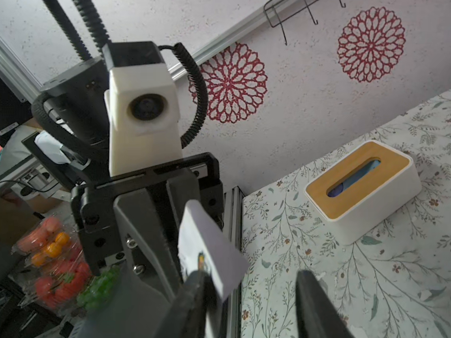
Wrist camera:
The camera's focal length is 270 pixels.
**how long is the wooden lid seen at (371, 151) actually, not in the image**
16.9cm

